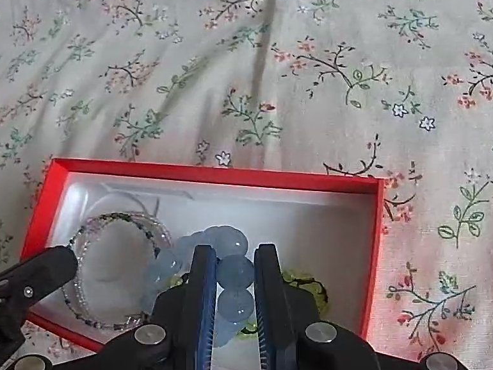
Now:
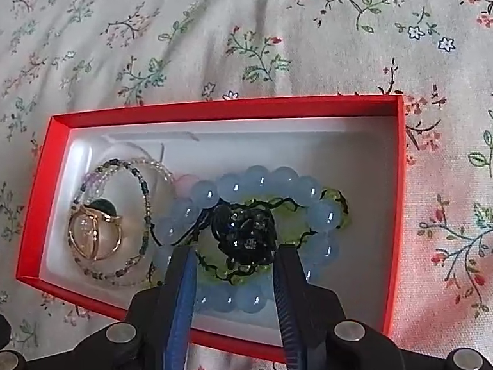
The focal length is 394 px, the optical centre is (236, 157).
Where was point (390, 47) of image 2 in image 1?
[375, 123]
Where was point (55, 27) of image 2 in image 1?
[55, 61]
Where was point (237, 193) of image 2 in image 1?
[226, 251]
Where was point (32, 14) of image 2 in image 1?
[32, 43]
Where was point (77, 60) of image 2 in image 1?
[76, 100]
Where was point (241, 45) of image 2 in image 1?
[237, 108]
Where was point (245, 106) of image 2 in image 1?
[238, 175]
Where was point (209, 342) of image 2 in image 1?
out of view
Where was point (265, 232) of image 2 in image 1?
hidden
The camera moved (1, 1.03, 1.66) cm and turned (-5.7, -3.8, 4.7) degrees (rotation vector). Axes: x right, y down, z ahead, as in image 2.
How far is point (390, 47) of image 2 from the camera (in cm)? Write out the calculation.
In image 1: (375, 123)
Lens distortion: too large to triangulate
Depth ~ 19.3 cm
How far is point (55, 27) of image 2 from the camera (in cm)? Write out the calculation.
In image 1: (55, 61)
Lens distortion: too large to triangulate
Depth ~ 34.3 cm
